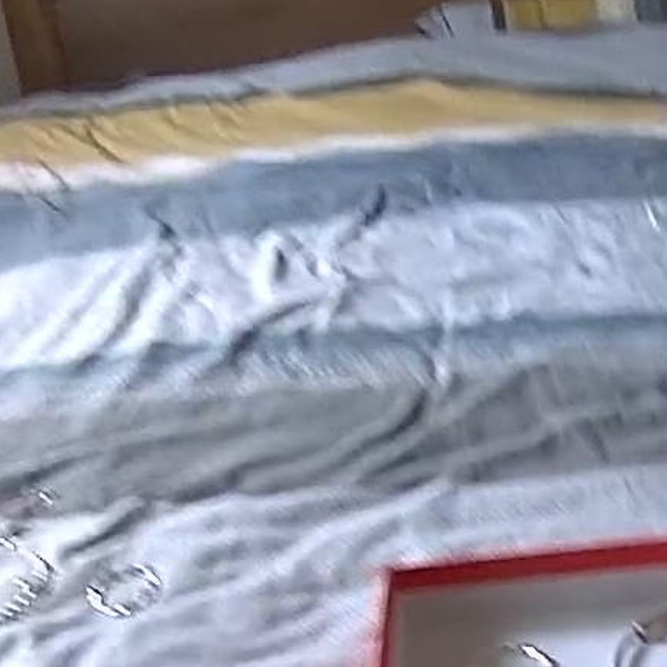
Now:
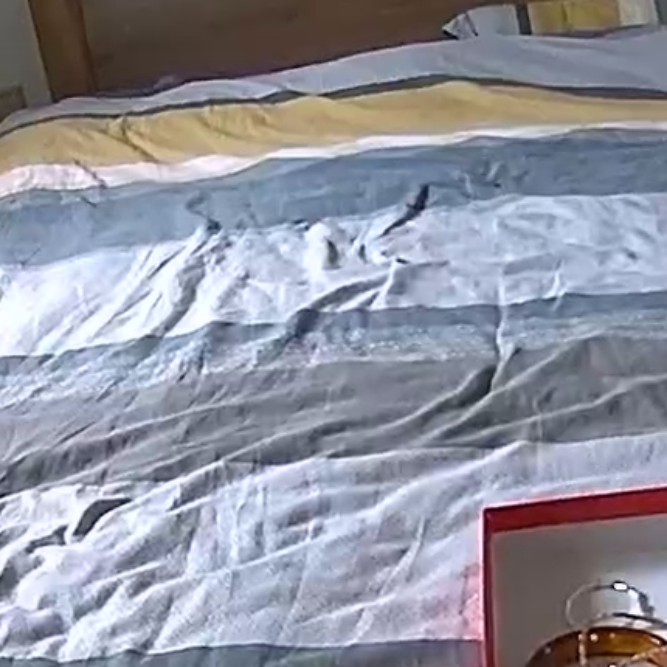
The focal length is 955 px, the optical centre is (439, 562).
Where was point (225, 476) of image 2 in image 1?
[144, 515]
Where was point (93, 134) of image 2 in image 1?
[59, 133]
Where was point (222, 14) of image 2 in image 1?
[194, 10]
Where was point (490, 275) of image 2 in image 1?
[438, 292]
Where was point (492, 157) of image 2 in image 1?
[455, 162]
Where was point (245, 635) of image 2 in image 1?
out of view
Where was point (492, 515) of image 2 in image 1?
[398, 572]
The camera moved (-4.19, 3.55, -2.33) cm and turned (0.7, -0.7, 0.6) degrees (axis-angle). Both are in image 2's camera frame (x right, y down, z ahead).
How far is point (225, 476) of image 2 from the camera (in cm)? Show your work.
Match in image 1: (144, 515)
Lens distortion: too large to triangulate
Depth ~ 61.9 cm
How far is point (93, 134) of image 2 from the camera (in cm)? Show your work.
Match in image 1: (59, 133)
Lens distortion: too large to triangulate
Depth ~ 152.9 cm
